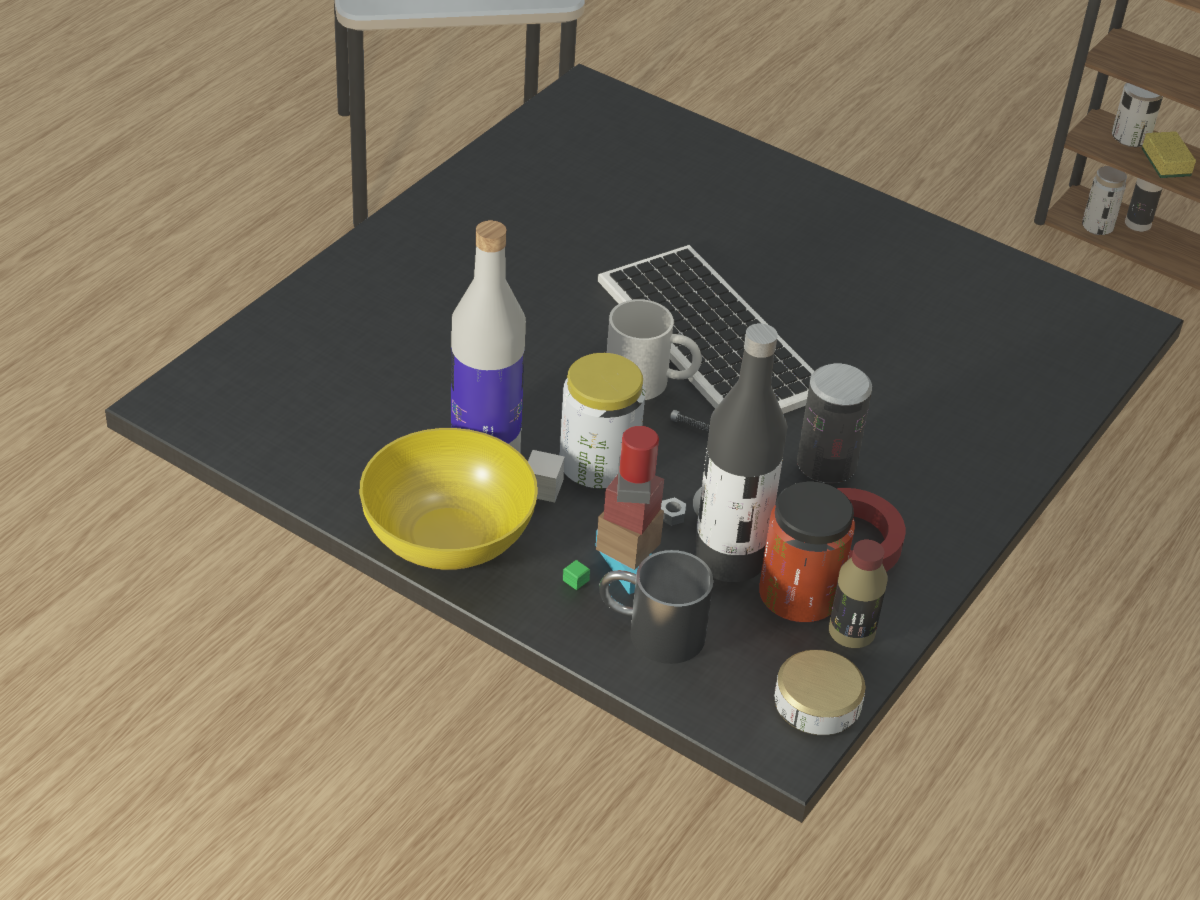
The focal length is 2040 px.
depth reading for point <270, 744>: 2.95 m
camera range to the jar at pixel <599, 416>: 2.12 m
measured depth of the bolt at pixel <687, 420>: 2.27 m
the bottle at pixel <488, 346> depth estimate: 2.08 m
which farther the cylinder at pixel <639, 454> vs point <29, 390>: point <29, 390>
